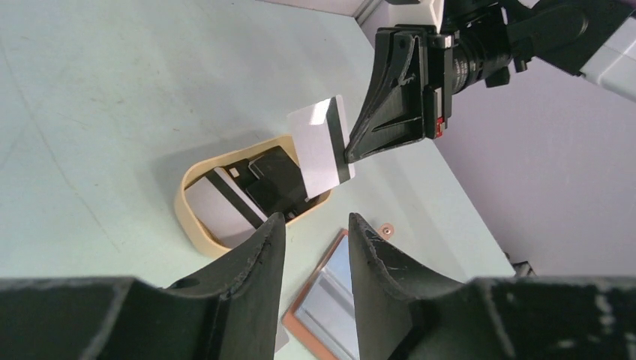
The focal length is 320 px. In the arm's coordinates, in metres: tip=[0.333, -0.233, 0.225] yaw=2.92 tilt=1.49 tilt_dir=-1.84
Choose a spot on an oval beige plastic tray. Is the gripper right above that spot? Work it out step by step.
Oval beige plastic tray: pixel (204, 240)
Going straight down, the gripper lands at: (190, 309)
Offset right in the picture ≈ -0.009 m (as if seen from straight overhead; perspective puts the point's pixel right of the landing spot)
Offset up in the picture ≈ 0.053 m
Picture right, in the arm's axes = (cos(yaw), sin(yaw)) = (cos(2.92), sin(2.92)) = (-0.976, 0.220)
Picture up, in the arm's axes = (-sin(yaw), cos(yaw)) = (-0.220, -0.976)
Move = offset right × picture right + offset up × picture up = -0.009 × (-0.976, 0.220) + 0.053 × (-0.220, -0.976) = (-0.003, -0.054) m
New position = tip + move = (0.333, -0.233) + (-0.003, -0.054) = (0.330, -0.287) m
Length of the move = √((-0.003)² + (-0.054)²) = 0.054 m
Lined up (within 0.02 m)? 0.054 ≥ 0.02, so no
